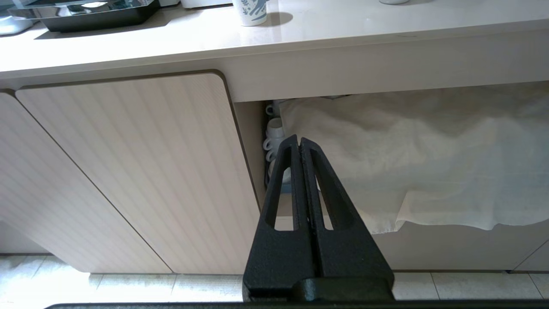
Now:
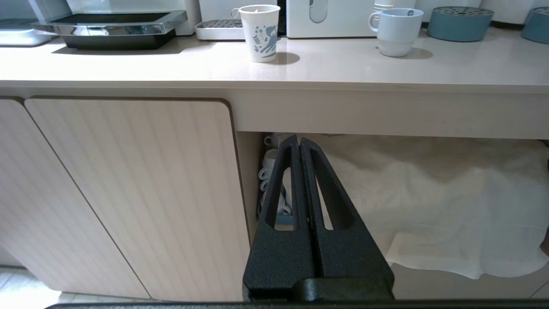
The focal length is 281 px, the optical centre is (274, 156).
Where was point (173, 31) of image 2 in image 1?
[156, 1]
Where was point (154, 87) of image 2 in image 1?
[143, 65]
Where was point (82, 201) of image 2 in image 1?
[92, 187]
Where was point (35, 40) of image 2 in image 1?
[16, 27]
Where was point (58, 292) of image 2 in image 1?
[87, 273]
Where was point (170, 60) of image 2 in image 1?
[156, 34]
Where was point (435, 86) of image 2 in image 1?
[442, 31]
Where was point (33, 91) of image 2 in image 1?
[21, 81]
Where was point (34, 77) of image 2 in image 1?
[20, 66]
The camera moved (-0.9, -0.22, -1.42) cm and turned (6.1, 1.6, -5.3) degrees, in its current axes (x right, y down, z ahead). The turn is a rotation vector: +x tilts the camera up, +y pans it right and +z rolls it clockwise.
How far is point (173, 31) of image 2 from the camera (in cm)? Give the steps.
In image 1: (156, 1)
Lens distortion: small
With the camera's turn undone = (156, 1) rotated by (-6.1, -1.6, 5.3) degrees = (166, 27)
Disparity in x = 166 − 173 = -7 px, too small to triangulate
Depth ≈ 69.0 cm
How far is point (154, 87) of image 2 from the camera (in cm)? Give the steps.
In image 1: (143, 65)
Lens distortion: small
With the camera's turn undone = (143, 65) rotated by (-6.1, -1.6, 5.3) degrees = (145, 84)
Disparity in x = 145 − 154 = -9 px, too small to triangulate
Depth ≈ 49.8 cm
